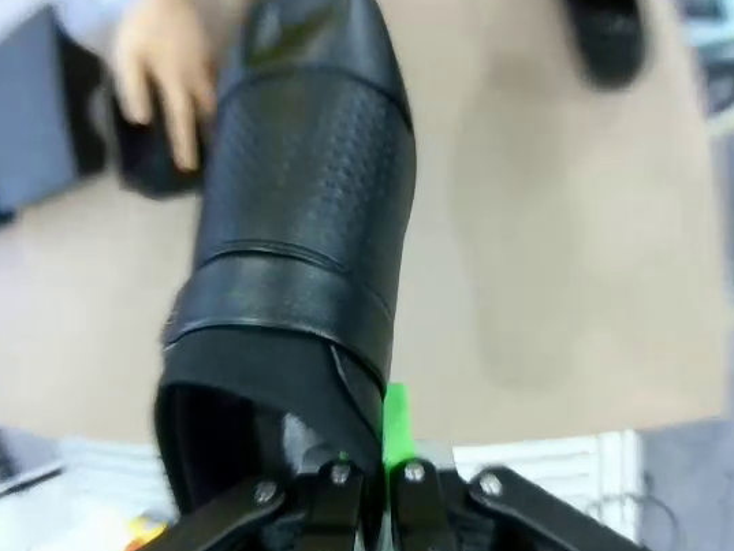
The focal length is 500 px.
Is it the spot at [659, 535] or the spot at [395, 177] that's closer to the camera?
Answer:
the spot at [395, 177]
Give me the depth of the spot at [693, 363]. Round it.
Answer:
~15 in
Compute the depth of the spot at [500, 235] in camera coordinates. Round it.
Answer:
~17 in
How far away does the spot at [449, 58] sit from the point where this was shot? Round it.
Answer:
~17 in
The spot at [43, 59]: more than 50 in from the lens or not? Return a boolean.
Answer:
false
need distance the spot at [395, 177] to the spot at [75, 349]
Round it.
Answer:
~26 in
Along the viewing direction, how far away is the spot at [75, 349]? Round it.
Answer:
~25 in
